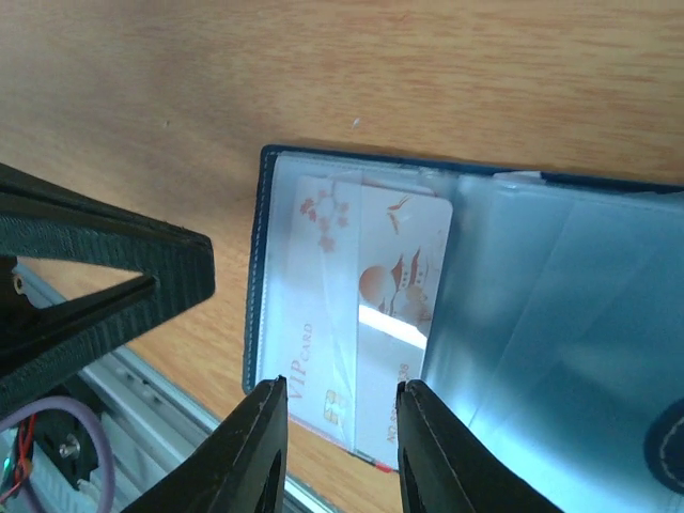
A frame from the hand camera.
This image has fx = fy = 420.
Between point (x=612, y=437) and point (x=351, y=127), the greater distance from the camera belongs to point (x=351, y=127).
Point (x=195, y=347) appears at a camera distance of 20.1 centimetres.
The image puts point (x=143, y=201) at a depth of 21.1 centimetres.
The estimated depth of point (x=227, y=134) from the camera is 17.3 centimetres.
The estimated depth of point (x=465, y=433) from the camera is 6.8 centimetres.
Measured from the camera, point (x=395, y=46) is 12.8 centimetres away.
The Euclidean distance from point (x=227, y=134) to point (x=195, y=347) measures 10.1 centimetres.
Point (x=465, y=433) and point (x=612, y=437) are 5.2 centimetres apart.
